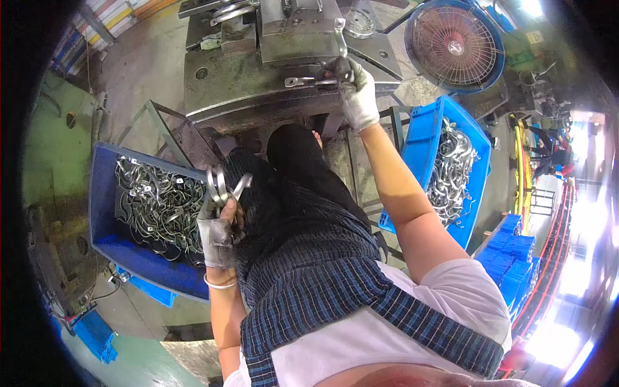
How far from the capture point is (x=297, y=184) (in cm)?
48.9

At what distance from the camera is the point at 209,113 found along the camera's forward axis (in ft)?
0.944

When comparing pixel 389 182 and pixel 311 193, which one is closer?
pixel 389 182

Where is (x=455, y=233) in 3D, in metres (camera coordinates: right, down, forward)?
(0.506, 0.176, 0.641)

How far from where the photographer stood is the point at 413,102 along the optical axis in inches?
48.90

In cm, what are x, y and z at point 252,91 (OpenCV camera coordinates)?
(-12.2, -15.9, 28.4)

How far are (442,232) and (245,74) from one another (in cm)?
42.1

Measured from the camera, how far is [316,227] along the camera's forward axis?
1.389ft

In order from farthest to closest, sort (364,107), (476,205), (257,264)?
1. (476,205)
2. (257,264)
3. (364,107)

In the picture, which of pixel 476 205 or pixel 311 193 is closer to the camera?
pixel 311 193

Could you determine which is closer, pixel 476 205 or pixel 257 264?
pixel 257 264

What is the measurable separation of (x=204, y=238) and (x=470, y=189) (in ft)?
2.645

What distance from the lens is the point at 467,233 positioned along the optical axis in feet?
2.028

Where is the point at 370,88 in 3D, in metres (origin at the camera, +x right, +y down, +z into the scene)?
(0.066, -0.149, 0.266)

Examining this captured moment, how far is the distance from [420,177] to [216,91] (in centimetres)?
52.9

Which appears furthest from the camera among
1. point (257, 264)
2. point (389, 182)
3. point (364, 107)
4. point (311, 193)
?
point (311, 193)

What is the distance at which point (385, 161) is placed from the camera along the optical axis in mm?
306

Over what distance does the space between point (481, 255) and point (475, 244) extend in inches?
8.06

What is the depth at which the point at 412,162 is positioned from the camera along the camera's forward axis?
1.871ft

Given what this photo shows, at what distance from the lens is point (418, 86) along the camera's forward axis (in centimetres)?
126.8

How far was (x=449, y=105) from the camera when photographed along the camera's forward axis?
1.825 ft

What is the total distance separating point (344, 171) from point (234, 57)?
92.9cm

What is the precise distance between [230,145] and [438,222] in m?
0.753
